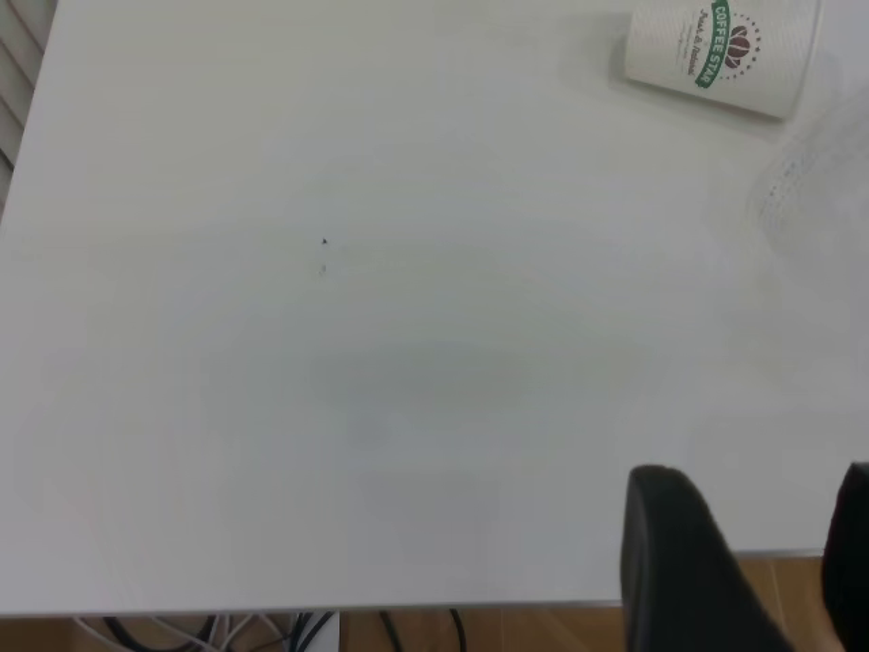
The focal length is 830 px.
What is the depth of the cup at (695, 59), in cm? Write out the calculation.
Real span ≈ 12.4 cm
Endpoints: (626, 59), (811, 59)
Apparent span = 811 - 626 = 185 px
Distance = focal length × real span / apparent span = 830 × 12.4 / 185 = 55.6 cm
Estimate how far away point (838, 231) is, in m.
0.56
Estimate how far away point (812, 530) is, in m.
0.47
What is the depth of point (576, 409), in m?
0.51
